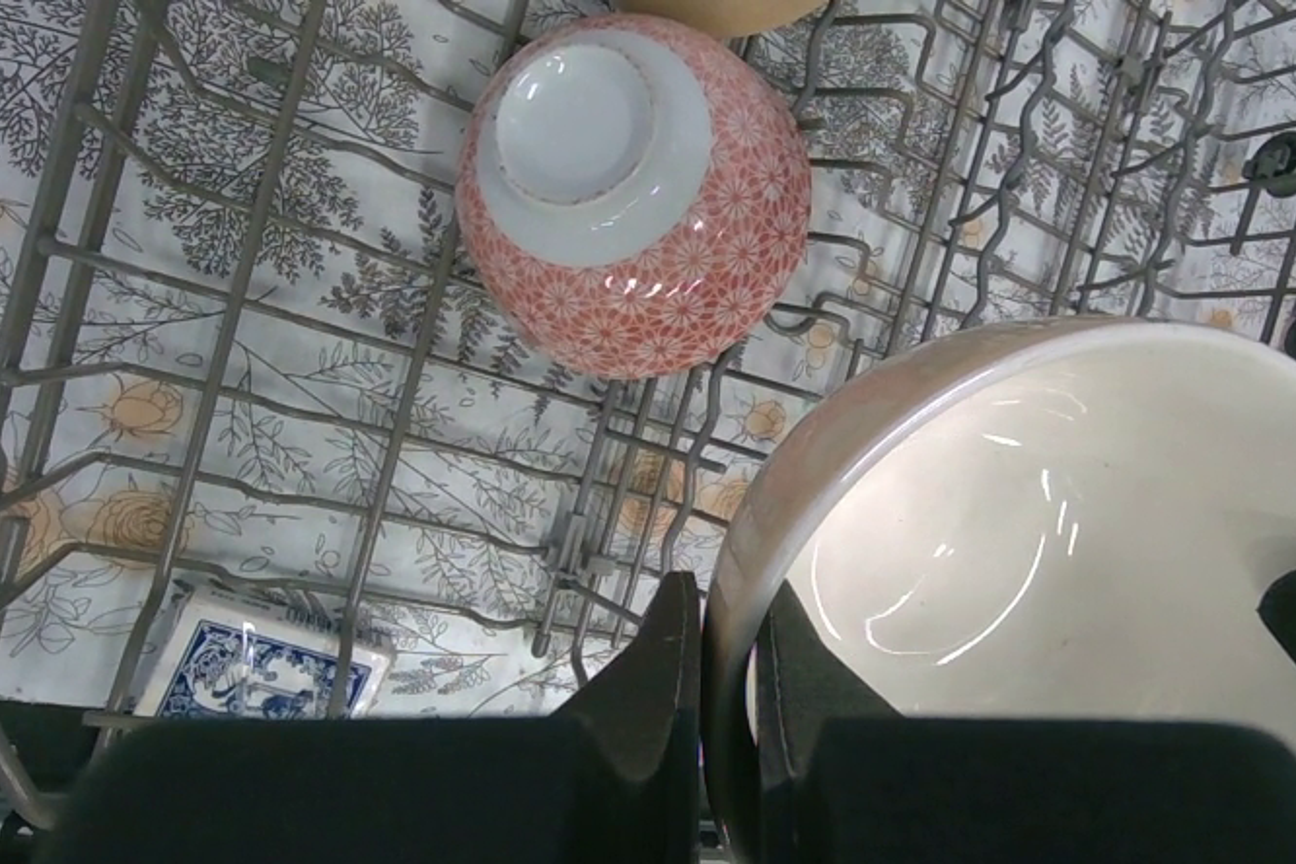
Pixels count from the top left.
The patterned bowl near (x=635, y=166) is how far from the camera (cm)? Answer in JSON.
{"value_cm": 22.2}
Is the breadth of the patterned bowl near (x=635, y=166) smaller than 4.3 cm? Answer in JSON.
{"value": false}
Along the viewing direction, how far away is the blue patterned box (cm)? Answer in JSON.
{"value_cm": 27.1}
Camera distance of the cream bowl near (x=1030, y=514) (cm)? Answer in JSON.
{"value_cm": 17.8}
